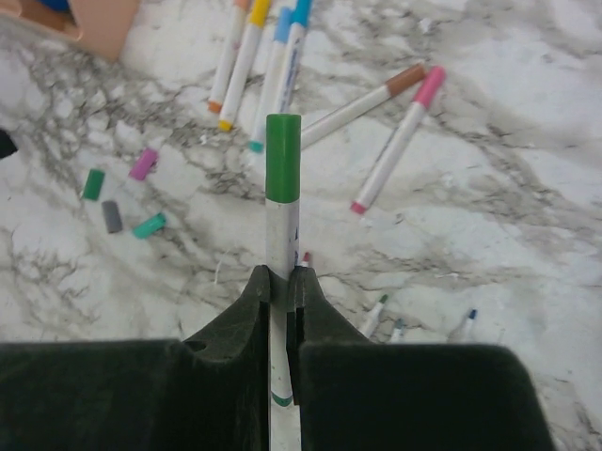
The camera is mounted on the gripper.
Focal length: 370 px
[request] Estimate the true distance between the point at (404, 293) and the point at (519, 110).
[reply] That's roughly 15.5 cm.
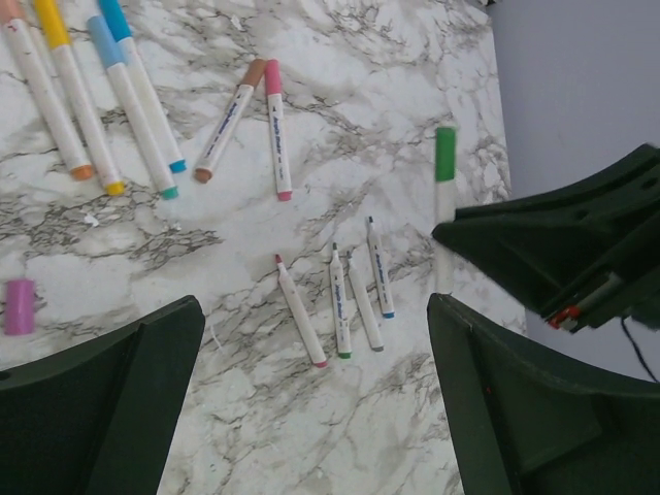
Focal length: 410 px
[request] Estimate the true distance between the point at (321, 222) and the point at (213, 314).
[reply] That's roughly 13.6 cm.
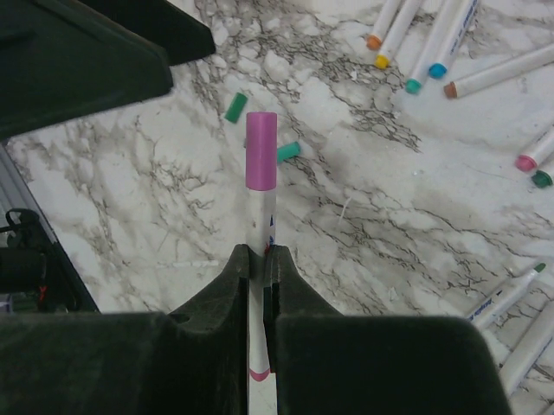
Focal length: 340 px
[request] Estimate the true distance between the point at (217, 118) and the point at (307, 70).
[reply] That's roughly 11.0 cm.
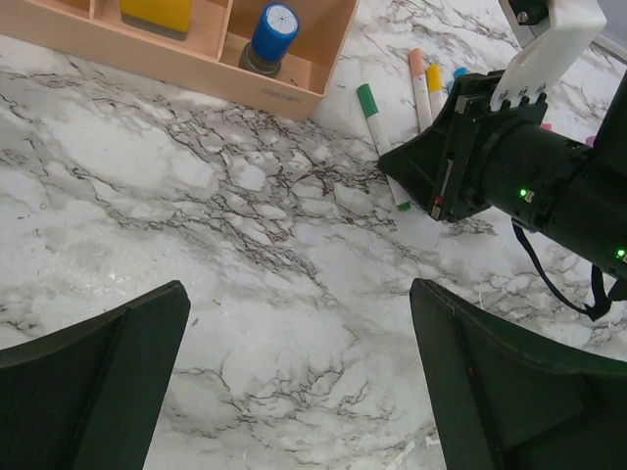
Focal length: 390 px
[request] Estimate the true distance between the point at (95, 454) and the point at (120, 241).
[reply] That's roughly 19.7 cm.
